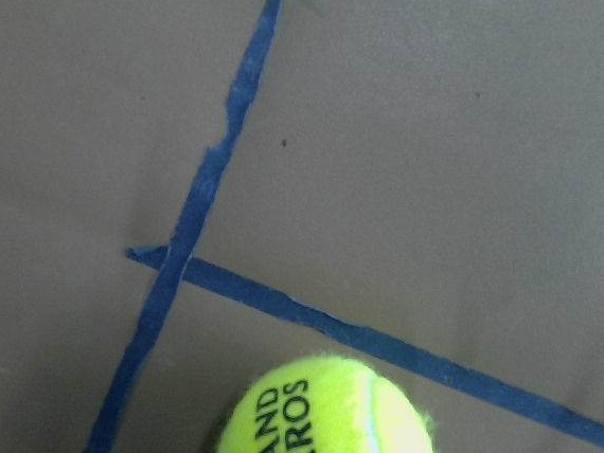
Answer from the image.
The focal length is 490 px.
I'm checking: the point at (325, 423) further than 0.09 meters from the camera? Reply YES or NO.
YES.
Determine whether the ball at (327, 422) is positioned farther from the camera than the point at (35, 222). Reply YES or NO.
NO.
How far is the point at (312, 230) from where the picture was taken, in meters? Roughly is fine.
0.19
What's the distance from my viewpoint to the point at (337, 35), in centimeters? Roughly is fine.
18
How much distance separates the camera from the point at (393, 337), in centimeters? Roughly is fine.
19
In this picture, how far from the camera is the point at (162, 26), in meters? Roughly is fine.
0.18
